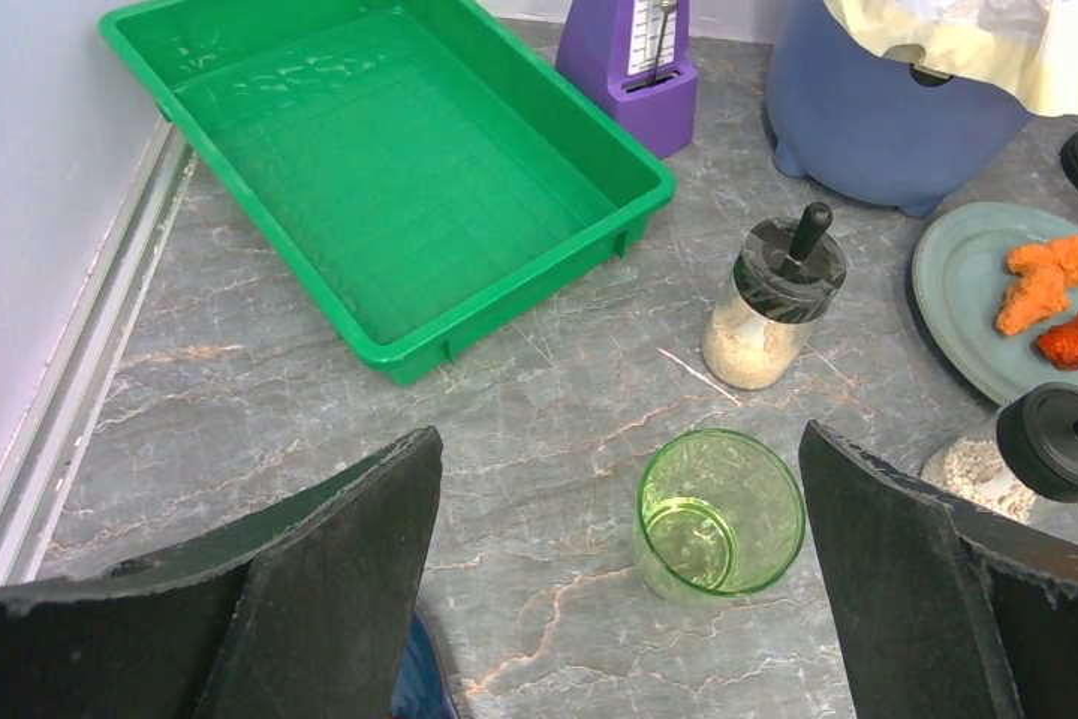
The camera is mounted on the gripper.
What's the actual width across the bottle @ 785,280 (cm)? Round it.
About 6 cm.
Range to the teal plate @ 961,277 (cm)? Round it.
About 52 cm.
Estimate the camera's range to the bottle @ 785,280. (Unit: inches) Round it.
About 14 in.
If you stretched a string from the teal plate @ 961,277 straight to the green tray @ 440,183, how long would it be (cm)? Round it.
About 42 cm.
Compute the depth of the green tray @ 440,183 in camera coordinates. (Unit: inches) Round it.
About 20 in.
